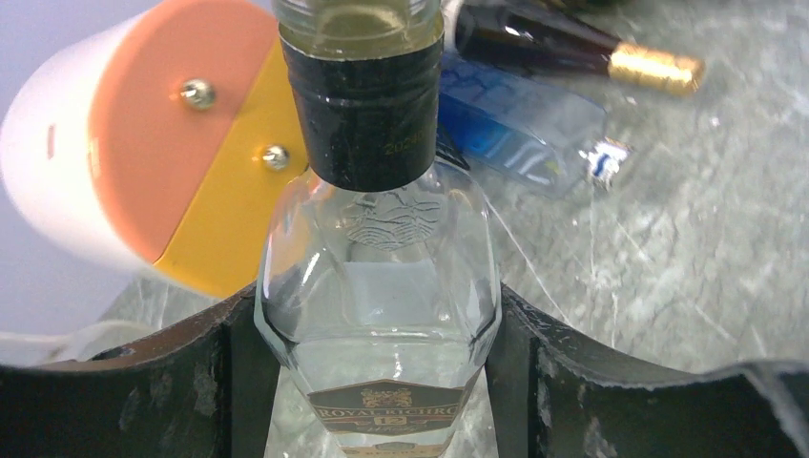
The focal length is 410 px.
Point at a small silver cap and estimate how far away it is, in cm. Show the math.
Location: (611, 153)
Edge pixels: (590, 182), (613, 141)
Span in the image = sqrt((613 - 590)^2 + (182 - 141)^2) = 47 px
Real span: about 3.1 cm
Depth = focal length * real span / span in the image = 410 * 3.1 / 47 = 27.0 cm
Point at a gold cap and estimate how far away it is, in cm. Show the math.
Location: (647, 67)
Edge pixels: (652, 87), (660, 51)
Span in the image = sqrt((660 - 652)^2 + (87 - 51)^2) = 37 px
Real span: about 2.7 cm
Depth = focal length * real span / span in the image = 410 * 2.7 / 37 = 29.9 cm
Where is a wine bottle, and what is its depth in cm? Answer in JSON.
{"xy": [524, 37], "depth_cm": 37.5}
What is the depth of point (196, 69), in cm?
28.3
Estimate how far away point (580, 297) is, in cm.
30.6
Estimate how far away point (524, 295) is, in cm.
32.7
